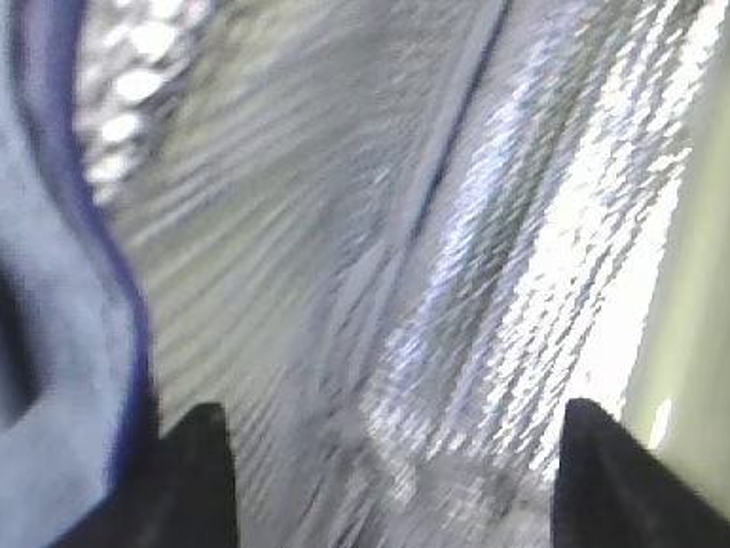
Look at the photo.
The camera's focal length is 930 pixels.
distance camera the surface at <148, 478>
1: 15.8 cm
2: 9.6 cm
2
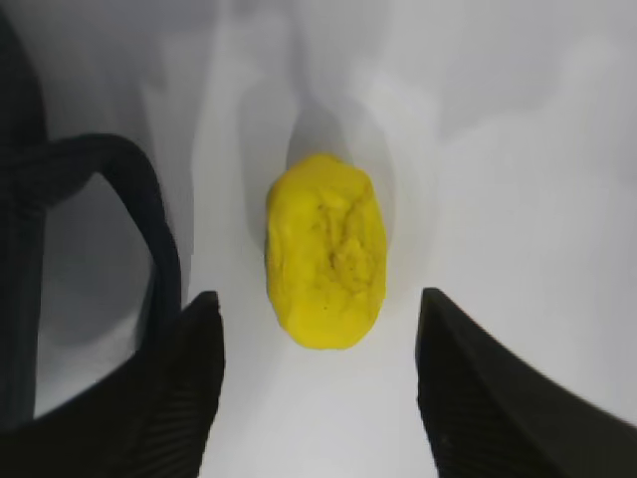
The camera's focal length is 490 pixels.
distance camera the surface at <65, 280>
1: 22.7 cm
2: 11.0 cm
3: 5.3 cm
1
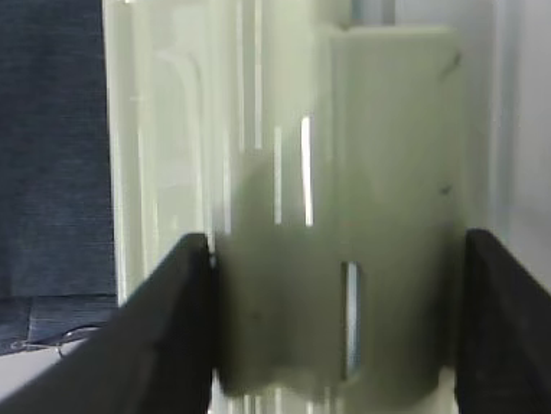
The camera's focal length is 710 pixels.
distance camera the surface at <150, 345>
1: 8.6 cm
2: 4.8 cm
1
